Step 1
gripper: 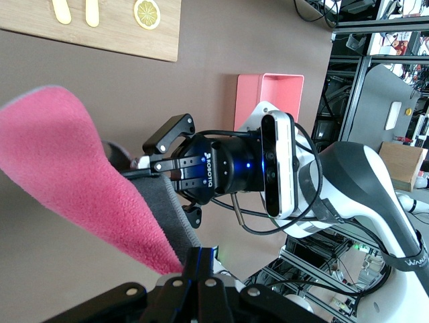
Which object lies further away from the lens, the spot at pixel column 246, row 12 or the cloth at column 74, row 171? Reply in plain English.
Looks like the spot at pixel column 246, row 12.
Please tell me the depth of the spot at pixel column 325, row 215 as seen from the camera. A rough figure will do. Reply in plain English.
It's 32 centimeters away.
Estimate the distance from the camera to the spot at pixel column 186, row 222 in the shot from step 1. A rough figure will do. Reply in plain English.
Maybe 23 centimeters.
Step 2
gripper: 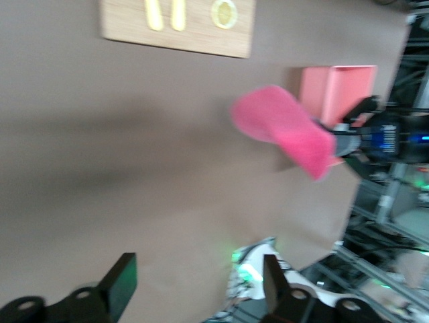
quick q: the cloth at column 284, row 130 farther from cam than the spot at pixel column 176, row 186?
nope
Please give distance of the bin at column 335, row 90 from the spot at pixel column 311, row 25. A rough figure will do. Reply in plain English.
It comes to 28 centimeters.
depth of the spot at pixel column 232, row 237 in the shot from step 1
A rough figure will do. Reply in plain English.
108 centimeters or so.
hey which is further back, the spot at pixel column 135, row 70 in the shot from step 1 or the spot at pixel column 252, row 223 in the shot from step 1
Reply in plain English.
The spot at pixel column 252, row 223 in the shot from step 1, it's more distant.
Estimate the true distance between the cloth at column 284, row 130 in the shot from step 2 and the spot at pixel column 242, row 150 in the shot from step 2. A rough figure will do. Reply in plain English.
Just about 39 centimeters.
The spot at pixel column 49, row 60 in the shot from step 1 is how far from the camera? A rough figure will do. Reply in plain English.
Somewhere near 46 centimeters.
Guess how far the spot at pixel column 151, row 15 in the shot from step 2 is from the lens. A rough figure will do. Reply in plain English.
About 49 centimeters.
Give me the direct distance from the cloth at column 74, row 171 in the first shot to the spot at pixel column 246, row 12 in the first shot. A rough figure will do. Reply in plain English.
My estimate is 75 centimeters.
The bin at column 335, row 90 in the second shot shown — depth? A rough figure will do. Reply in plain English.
95 centimeters from the camera.
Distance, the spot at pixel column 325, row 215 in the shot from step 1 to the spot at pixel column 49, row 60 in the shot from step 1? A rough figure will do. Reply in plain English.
They're about 52 centimeters apart.
